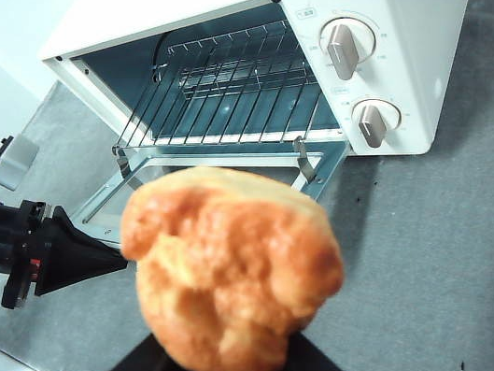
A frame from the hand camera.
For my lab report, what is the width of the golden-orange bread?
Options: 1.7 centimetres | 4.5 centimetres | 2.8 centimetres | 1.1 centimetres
4.5 centimetres

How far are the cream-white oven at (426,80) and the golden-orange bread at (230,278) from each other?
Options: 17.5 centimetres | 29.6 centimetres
29.6 centimetres

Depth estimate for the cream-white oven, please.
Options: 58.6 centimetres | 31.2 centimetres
31.2 centimetres

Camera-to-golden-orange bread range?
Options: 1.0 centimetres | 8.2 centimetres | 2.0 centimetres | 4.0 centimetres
8.2 centimetres

